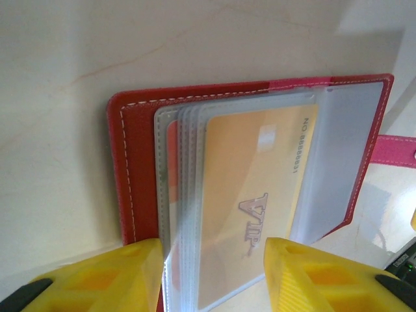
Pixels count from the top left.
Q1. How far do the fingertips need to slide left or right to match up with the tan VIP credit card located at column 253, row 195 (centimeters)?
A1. right by 1.7 centimeters

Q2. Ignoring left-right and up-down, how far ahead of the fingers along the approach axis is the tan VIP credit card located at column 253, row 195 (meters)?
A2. 0.022 meters

